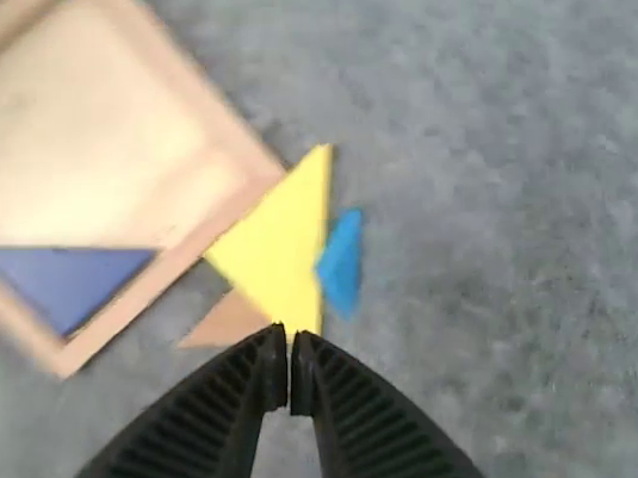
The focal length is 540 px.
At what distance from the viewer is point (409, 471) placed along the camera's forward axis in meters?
0.085

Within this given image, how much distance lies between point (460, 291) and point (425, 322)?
0.074 ft

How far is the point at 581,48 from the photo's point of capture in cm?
25.6

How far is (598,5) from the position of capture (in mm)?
257

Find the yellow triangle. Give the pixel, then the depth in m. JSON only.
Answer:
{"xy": [285, 252], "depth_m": 0.230}

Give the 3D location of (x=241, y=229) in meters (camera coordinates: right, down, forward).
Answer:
(-0.033, -0.004, 0.227)

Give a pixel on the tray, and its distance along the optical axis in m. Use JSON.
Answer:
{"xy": [194, 79], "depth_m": 0.221}

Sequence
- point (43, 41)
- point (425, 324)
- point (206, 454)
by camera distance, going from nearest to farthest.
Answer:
point (206, 454)
point (43, 41)
point (425, 324)

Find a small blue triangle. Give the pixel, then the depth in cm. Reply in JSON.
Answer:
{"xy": [344, 264], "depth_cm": 22.9}

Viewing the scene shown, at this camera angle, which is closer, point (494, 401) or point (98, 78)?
point (98, 78)

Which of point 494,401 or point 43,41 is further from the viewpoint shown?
point 494,401

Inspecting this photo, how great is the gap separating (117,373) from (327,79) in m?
0.154

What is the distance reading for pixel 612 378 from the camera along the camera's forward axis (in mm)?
263

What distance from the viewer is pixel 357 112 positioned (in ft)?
0.786

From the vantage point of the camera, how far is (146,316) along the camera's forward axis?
22.8cm

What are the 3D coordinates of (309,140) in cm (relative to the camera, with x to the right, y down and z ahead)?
(-0.4, -4.3, 23.6)

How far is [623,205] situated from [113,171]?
237mm

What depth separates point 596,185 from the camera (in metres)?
0.260

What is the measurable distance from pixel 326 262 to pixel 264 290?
0.096ft

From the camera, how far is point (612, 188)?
0.262 m
